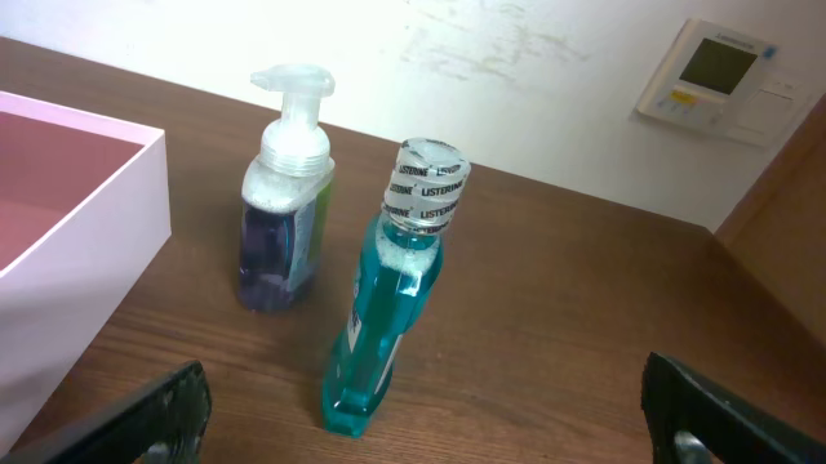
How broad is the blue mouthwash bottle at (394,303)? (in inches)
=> ~1.4 inches
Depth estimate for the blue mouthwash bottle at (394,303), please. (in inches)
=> ~7.4 inches
